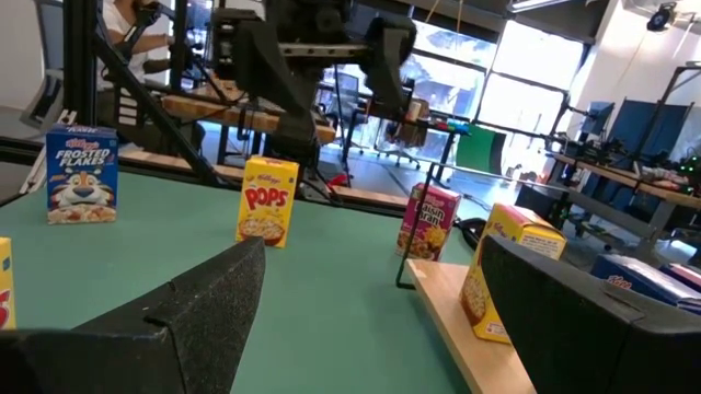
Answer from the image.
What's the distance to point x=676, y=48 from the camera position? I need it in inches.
138.7 in or so.
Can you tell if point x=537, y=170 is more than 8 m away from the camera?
No.
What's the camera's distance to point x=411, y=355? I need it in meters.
Roughly 0.411 m.
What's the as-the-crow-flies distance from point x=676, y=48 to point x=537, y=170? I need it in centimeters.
Around 169.8 cm.
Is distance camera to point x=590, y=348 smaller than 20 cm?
Yes.
